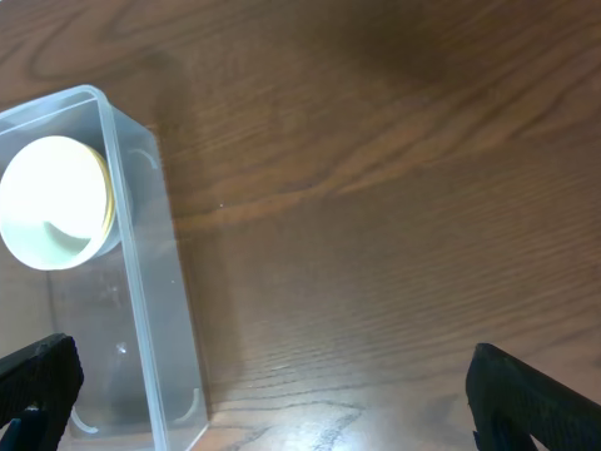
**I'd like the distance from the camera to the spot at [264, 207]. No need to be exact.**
That's 370 millimetres.

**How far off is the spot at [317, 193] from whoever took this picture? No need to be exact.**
That's 362 millimetres.

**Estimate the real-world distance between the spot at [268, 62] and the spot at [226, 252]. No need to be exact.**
It comes to 183 millimetres.

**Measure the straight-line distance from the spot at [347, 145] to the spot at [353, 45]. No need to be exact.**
About 90 millimetres.

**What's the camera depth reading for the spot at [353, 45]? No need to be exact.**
Roughly 363 millimetres.

